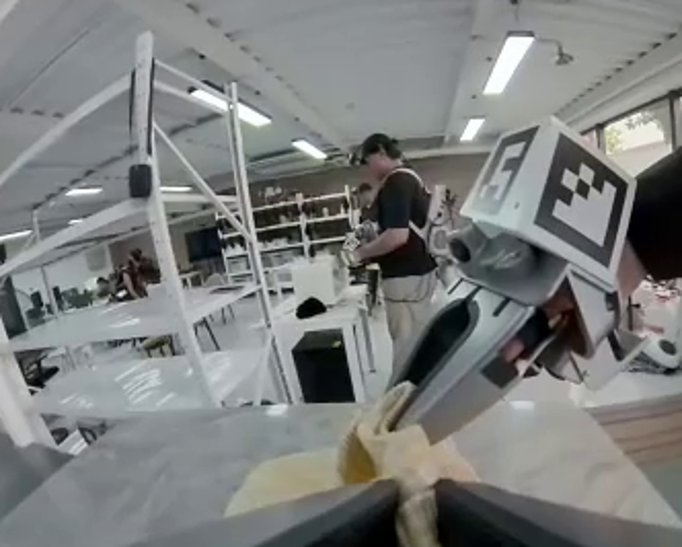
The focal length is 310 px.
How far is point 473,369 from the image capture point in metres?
0.132

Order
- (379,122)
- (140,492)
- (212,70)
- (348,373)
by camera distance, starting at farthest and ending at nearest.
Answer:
1. (379,122)
2. (212,70)
3. (348,373)
4. (140,492)

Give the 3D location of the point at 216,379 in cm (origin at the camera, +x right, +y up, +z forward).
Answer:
(-58.3, -46.2, 136.2)

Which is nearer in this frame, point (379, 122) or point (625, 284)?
point (625, 284)

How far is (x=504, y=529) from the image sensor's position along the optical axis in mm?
54

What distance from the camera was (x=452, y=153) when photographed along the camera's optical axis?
16.652 feet

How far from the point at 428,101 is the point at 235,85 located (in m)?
3.387

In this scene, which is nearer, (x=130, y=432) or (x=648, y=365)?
(x=130, y=432)

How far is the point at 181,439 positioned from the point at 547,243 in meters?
0.423

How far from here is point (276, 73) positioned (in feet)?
10.039

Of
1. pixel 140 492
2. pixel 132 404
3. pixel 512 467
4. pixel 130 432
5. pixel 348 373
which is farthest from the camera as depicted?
pixel 348 373

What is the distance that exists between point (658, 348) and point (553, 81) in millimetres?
3401

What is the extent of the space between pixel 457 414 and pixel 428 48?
3459 millimetres

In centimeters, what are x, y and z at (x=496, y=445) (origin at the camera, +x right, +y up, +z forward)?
(13.7, -15.4, 22.7)

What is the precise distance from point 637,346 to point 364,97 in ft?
14.458

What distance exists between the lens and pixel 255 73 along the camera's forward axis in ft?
9.217

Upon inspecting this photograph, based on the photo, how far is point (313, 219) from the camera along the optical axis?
5.733 meters

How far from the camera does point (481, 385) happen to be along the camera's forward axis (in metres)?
0.134

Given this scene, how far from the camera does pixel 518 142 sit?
0.144 meters

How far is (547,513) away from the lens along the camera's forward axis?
5.4 cm

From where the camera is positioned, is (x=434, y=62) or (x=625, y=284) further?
(x=434, y=62)

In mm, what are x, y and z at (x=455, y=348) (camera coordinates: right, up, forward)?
(60, -39, 153)

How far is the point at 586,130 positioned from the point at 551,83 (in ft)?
4.510
